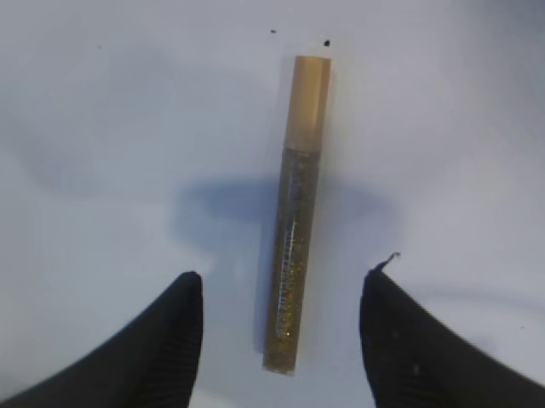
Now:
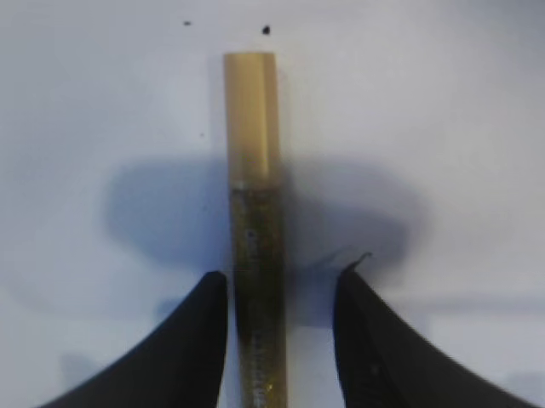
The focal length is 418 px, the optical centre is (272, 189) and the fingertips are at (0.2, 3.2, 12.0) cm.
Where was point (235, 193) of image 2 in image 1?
[288, 151]
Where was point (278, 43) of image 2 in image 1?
[333, 53]
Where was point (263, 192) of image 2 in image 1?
[308, 153]
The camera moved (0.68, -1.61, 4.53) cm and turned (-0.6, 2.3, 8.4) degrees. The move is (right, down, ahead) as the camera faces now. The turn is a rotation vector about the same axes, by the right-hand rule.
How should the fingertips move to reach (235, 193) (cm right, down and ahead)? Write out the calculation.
In image 1: (288, 151)
Lens distortion: small
Without the rotation = (288, 151) rotated by (0.6, -2.3, -8.4) degrees = (265, 146)
Parallax in y = 146 - 193 = -47 px
Pixels from centre = 146 - 189 = -43 px
Depth = (focal length × move down - pixels from centre × move ahead) / parallax = (418 × (-1.61) - (-43) × 4.53) / (-47) = (-672.98 - (-194.79)) / (-47) = -478.19 / (-47) = 10.2 cm
Right of the camera = (x - centre x) × depth / focal length = (235 - 272) × 10.2 / 418 = -0.9 cm
Down from the camera = (y - centre y) × depth / focal length = (193 - 189) × 10.2 / 418 = 0.1 cm
Offset = (right, down, depth) - fingertips = (-0.9, 0.1, 10.2) - (0.2, 3.2, 12.0) = (-1.1, -3.1, -1.8) cm
Between the fingers? no
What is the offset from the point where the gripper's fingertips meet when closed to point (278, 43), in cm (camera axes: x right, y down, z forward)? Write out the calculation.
In image 1: (333, 53)
Lens distortion: small
Without the rotation = (333, 53) rotated by (0.6, -2.3, -8.4) degrees = (295, 42)
Parallax in x = 295 - 278 = 17 px
Pixels from centre = 295 - 272 = 23 px
Depth = (focal length × move right - pixels from centre × move ahead) / parallax = (418 × 0.68 - 23 × 4.53) / 17 = (284.24 - 104.19) / 17 = 180.05 / 17 = 10.6 cm
Right of the camera = (x - centre x) × depth / focal length = (278 - 272) × 10.6 / 418 = 0.2 cm
Down from the camera = (y - centre y) × depth / focal length = (43 - 189) × 10.6 / 418 = -3.7 cm
Offset = (right, down, depth) - fingertips = (0.2, -3.7, 10.6) - (0.2, 3.2, 12.0) = (0.0, -6.9, -1.4) cm
Between the fingers? no
